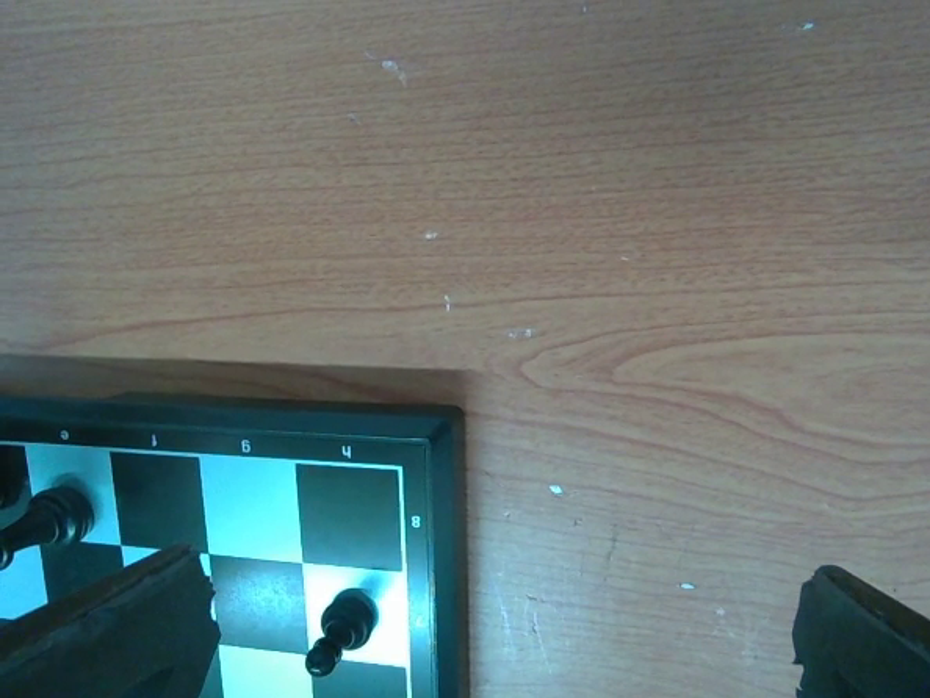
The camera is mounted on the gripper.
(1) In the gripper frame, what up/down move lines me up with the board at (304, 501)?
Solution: 40 millimetres down.
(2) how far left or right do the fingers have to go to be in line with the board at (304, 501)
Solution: 60 millimetres left.
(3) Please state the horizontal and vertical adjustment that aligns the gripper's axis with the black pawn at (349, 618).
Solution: 47 millimetres left, 71 millimetres down.
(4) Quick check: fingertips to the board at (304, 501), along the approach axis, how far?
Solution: 74 millimetres.
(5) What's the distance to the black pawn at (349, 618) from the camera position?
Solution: 179 millimetres.
